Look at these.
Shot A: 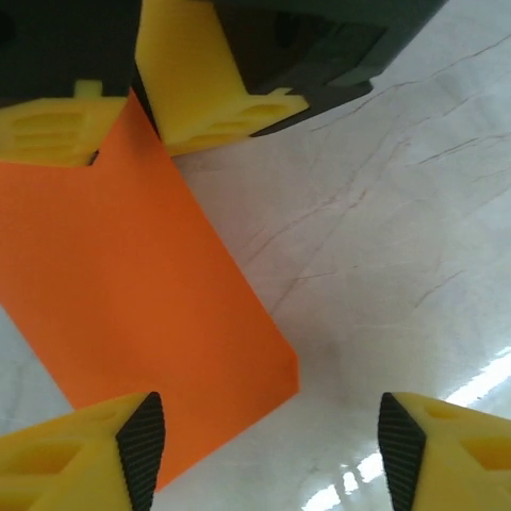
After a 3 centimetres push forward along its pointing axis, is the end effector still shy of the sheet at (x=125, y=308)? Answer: Yep.
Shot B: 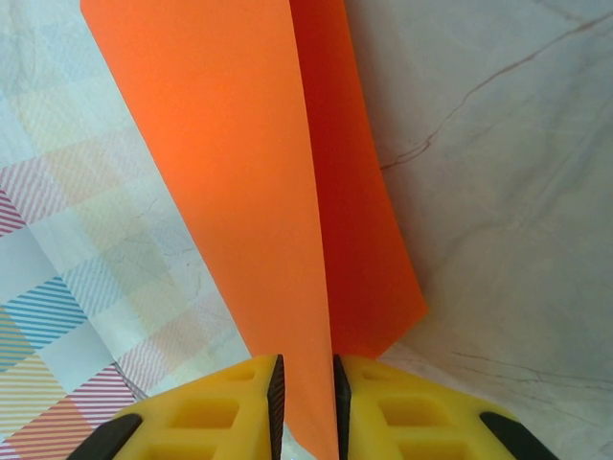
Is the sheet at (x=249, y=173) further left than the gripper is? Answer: Yep.
